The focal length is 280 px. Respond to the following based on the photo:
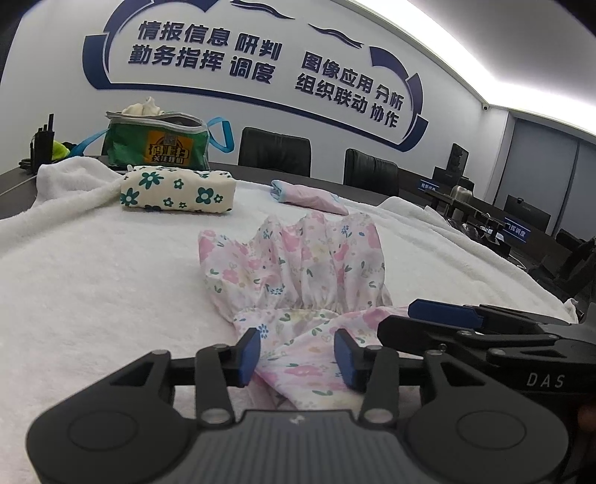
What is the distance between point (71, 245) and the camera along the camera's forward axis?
0.227 metres

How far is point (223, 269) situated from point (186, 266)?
5.9 centimetres

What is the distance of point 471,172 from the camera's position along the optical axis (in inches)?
143.43

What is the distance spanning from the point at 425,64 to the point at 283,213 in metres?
3.706

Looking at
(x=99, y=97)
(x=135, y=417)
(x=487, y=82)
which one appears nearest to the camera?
(x=135, y=417)

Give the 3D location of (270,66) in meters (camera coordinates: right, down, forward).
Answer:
(-0.256, -1.950, 2.126)

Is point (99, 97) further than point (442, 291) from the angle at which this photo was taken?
Yes

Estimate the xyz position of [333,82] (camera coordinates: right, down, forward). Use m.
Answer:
(0.376, -1.976, 2.414)

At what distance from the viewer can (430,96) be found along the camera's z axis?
2.853 meters

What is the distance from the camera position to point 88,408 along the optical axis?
4.9cm

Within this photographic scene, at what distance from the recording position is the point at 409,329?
0.443 feet

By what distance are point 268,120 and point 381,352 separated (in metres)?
2.779

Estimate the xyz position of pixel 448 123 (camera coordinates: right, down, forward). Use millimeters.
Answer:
(2168, -2119, 3152)

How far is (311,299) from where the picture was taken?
0.207 metres

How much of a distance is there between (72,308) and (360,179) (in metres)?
1.819

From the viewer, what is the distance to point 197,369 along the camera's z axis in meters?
0.085

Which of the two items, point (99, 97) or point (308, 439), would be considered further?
point (99, 97)

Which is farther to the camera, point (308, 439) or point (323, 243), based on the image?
point (323, 243)

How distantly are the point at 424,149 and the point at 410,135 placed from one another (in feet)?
1.120

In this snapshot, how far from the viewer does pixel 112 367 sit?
0.131m

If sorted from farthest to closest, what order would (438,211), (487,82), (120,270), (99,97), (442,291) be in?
1. (487,82)
2. (99,97)
3. (438,211)
4. (442,291)
5. (120,270)

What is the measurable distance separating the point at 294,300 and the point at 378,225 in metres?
0.476

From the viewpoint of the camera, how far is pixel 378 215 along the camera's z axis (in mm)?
724
